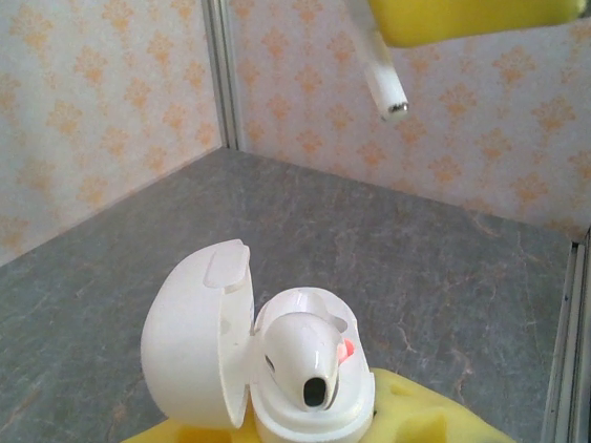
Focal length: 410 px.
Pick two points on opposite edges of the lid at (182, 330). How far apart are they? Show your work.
Actual size ≈ 1.8 cm
Opposite edges: (144, 328), (248, 335)
Size in pixels = √((248 − 144)² + (335 − 328)²) = 104 px
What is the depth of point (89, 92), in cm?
65.1
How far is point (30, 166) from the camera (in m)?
0.607
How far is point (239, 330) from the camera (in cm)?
7.1
